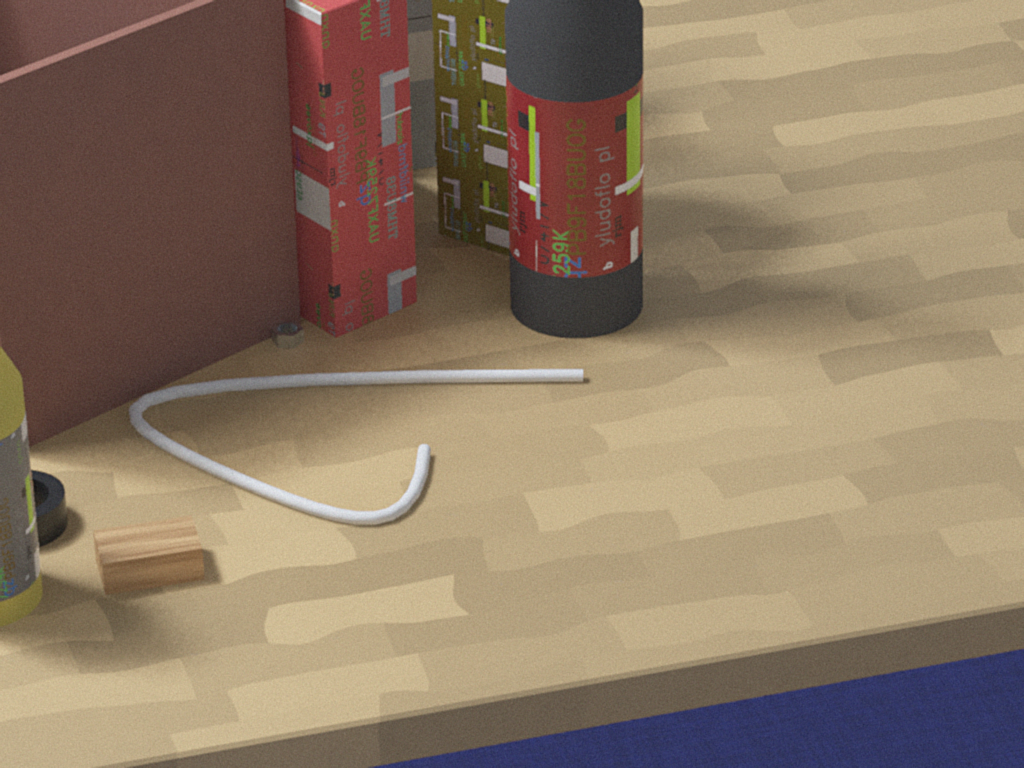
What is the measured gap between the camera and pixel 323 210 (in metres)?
2.133

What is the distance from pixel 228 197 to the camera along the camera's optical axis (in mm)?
2109

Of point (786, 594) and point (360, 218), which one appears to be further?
point (360, 218)

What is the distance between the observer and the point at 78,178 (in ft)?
6.656

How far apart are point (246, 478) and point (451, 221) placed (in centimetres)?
28.5

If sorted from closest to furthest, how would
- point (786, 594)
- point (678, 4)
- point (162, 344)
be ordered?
1. point (786, 594)
2. point (162, 344)
3. point (678, 4)

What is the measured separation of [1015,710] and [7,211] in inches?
61.98

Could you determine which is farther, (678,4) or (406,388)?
(678,4)

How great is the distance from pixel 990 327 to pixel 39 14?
0.588 metres

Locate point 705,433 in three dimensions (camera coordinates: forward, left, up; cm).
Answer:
(208.2, -10.5, -2.7)

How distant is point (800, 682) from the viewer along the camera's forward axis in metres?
1.928

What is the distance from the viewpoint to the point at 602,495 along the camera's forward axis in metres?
2.032

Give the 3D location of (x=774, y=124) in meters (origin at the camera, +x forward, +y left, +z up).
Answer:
(2.382, -0.163, 0.161)

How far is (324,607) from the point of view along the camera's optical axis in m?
1.948

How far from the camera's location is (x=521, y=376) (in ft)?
6.972

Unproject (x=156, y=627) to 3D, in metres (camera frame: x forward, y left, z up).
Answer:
(1.936, 0.179, -0.123)

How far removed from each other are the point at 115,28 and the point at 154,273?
187 millimetres

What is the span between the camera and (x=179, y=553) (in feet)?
6.427

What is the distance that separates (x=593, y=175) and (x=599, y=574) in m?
0.257

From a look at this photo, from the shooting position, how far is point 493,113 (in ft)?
7.228

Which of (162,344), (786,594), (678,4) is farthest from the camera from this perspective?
(678,4)

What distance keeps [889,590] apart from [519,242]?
331 millimetres

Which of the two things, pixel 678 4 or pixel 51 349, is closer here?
pixel 51 349
